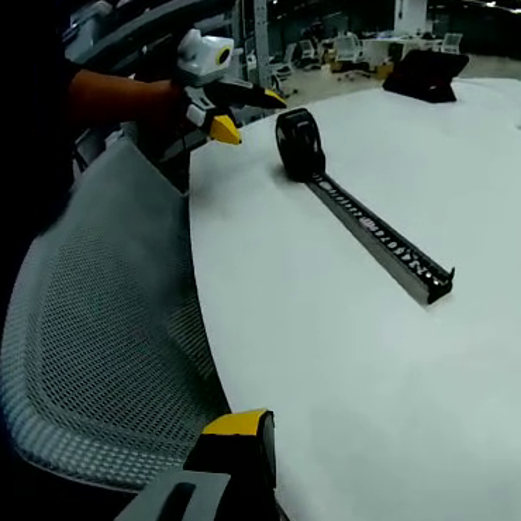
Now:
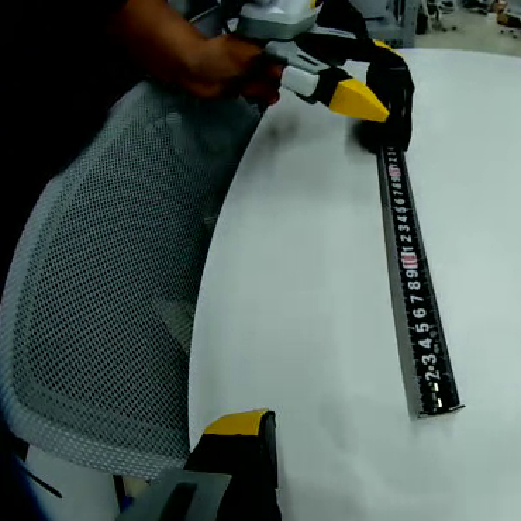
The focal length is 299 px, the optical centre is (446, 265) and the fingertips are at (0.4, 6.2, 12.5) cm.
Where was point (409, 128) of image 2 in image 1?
[322, 156]
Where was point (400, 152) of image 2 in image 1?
[323, 174]
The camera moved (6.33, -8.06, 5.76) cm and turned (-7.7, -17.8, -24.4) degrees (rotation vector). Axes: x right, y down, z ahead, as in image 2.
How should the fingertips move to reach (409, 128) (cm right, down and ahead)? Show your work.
Same point in image 1: (322, 156)
Lens distortion: too large to triangulate
Estimated depth ≈ 28.2 cm
Right of the camera ≈ -3.8 cm
Down from the camera ≈ -14.0 cm
Offset = (right, down, depth) - fingertips = (-3.8, -14.0, 28.2) - (0.4, 6.2, 12.5) = (-4.2, -20.2, 15.7) cm
Would closing now pinch that exact spot? no
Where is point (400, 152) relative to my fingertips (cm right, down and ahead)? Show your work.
Same point in image 1: (323, 174)
Lens distortion: too large to triangulate
Estimated depth ≈ 27.8 cm
Right of the camera ≈ -4.5 cm
Down from the camera ≈ -11.1 cm
Offset = (right, down, depth) - fingertips = (-4.5, -11.1, 27.8) - (0.4, 6.2, 12.5) = (-4.9, -17.3, 15.3) cm
Would closing now pinch that exact spot? no
